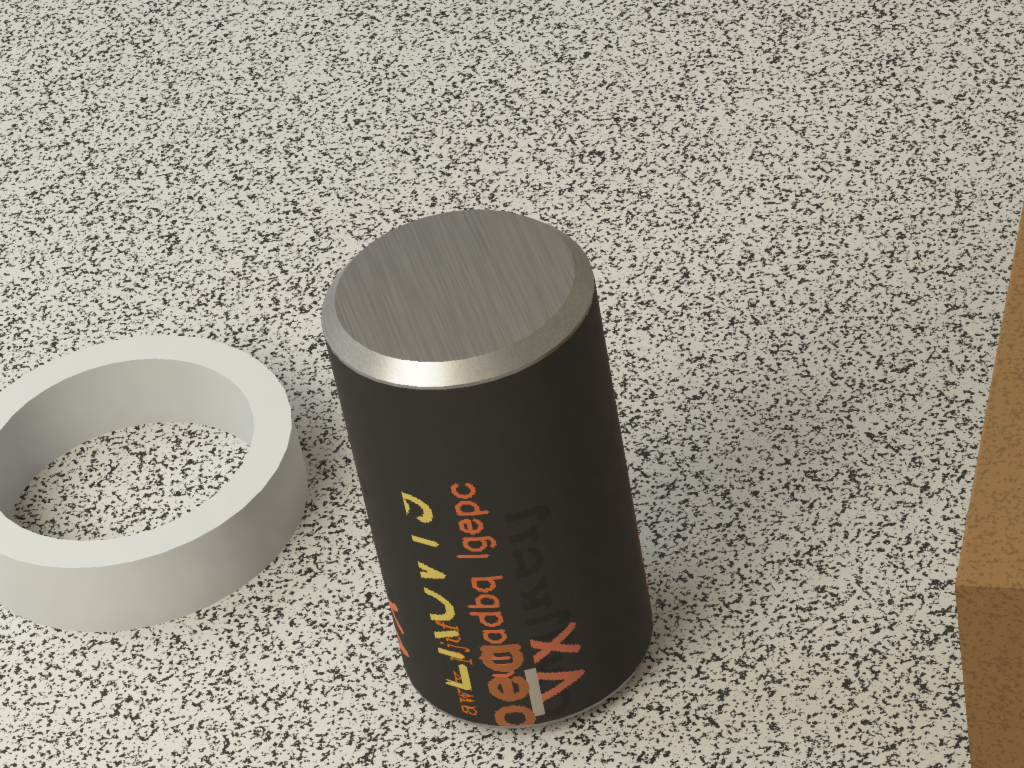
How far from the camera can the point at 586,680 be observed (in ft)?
2.689

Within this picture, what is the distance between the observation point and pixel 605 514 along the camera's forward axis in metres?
0.798

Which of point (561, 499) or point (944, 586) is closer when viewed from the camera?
point (561, 499)

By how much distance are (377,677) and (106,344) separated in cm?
14.9

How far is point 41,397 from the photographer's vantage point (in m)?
0.928

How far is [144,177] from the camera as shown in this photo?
1044 mm

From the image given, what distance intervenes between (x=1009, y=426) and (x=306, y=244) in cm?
29.9

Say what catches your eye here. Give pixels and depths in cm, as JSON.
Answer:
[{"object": "can", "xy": [492, 465], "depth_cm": 76.8}]

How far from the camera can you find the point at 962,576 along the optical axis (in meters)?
0.734

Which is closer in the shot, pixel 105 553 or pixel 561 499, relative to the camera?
pixel 561 499

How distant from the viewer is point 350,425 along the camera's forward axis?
2.573 feet

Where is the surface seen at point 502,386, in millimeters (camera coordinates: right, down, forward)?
(-2, 1, 755)

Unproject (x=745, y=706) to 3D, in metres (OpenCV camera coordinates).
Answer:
(0.059, 0.082, 0.824)

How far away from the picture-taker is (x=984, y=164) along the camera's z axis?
982 millimetres

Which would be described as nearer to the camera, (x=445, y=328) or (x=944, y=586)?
(x=445, y=328)

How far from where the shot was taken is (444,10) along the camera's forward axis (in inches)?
42.99

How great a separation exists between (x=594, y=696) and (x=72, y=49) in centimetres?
38.3

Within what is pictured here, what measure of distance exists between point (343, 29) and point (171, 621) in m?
0.282
